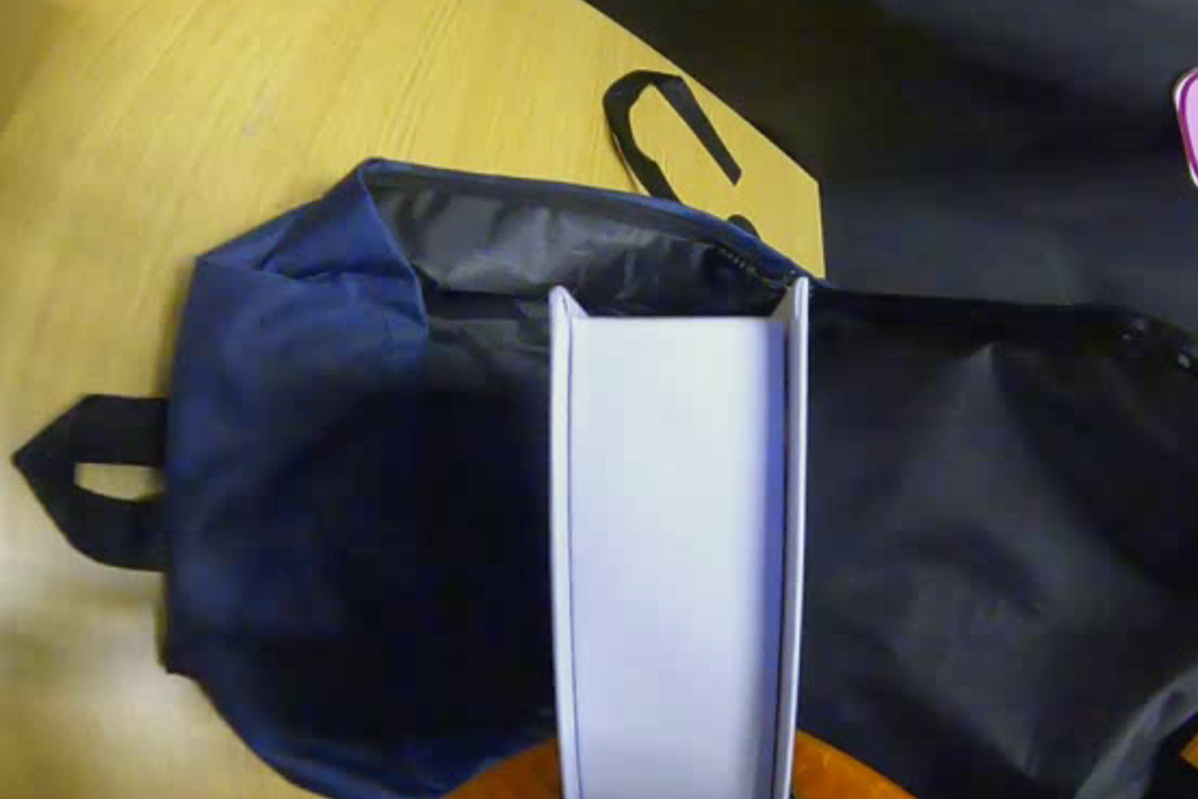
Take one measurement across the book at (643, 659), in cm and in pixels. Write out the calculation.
Actual span ≈ 3.8 cm
Edge pixels: (555, 659), (798, 659)
Span in the image = 798 - 555 = 243 px
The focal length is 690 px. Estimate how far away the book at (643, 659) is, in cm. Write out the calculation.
Distance = focal length * actual span / span in the image = 690 * 3.8 / 243 = 10.8 cm
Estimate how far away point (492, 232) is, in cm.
25.9
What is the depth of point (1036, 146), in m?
0.45
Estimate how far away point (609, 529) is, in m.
0.10
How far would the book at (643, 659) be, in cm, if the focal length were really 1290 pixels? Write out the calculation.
Distance = focal length * actual span / span in the image = 1290 * 3.8 / 243 = 20.2 cm
